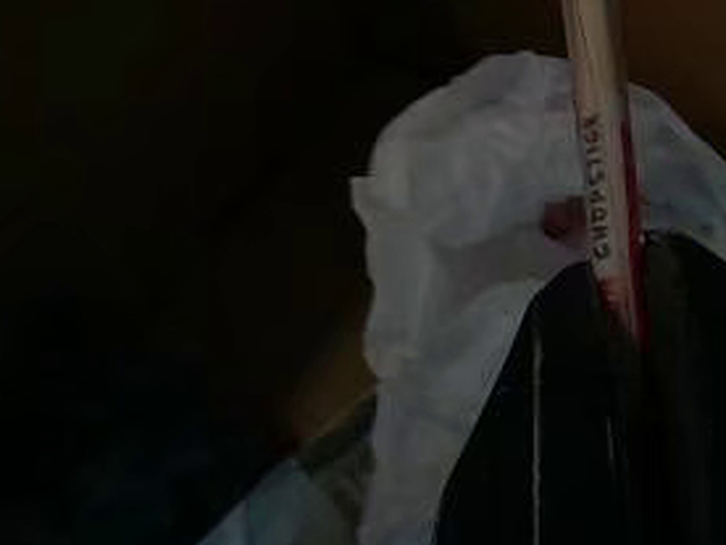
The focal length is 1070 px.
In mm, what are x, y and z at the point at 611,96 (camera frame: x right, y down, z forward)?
(21, -15, 89)

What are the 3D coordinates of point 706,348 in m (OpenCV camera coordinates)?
(0.025, 0.006, 0.077)

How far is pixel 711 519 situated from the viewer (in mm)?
67

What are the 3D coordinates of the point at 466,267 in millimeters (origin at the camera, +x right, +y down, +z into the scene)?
(28, -2, 291)

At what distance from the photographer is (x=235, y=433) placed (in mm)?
366

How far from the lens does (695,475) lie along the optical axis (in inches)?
2.72

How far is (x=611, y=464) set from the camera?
0.230ft

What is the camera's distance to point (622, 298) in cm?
8.8

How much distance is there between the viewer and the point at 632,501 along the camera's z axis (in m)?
0.069

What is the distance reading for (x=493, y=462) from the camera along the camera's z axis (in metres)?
0.078

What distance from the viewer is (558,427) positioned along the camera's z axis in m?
0.075

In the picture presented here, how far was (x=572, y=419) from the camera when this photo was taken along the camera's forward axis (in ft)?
0.248
